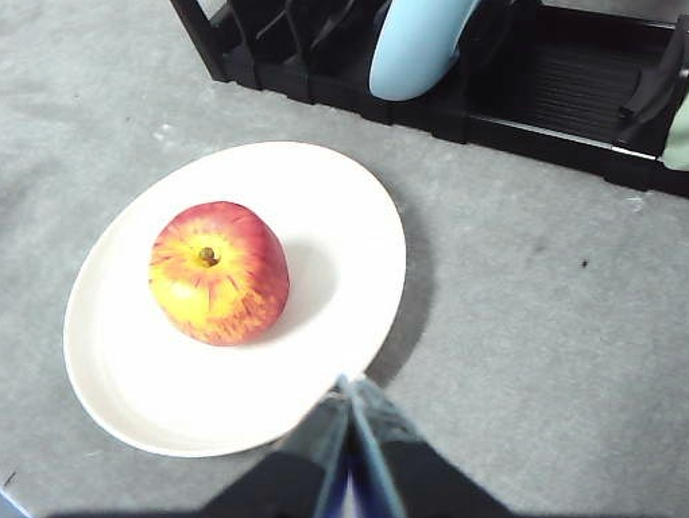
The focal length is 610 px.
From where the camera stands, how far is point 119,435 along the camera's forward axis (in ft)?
0.992

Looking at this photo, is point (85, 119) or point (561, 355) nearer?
point (561, 355)

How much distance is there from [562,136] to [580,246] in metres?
0.063

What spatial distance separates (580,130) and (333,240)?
158 mm

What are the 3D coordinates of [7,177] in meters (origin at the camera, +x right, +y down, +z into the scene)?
(-0.263, -0.064, 0.483)

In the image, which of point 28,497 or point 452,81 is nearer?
point 28,497

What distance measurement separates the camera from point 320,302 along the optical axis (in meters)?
0.340

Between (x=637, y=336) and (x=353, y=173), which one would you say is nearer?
(x=637, y=336)

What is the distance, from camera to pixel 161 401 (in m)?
0.324

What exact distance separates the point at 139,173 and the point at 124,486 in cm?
22.8

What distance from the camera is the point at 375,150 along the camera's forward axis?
1.311 ft

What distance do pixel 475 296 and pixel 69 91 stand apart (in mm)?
402

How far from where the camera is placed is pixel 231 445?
0.944ft

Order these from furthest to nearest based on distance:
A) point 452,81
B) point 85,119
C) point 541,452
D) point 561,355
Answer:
point 85,119 → point 452,81 → point 561,355 → point 541,452

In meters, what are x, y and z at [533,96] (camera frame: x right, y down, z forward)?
(0.118, -0.102, 0.383)

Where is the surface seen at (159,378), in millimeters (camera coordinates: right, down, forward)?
(-101, 66, 333)

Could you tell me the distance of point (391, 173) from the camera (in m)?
0.386

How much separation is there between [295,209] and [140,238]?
0.099 meters

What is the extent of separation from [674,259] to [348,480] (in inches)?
9.92

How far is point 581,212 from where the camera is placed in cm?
33.3

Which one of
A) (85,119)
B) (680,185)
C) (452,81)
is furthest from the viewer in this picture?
(85,119)

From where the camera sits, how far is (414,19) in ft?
0.906

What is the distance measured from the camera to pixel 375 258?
33.4cm
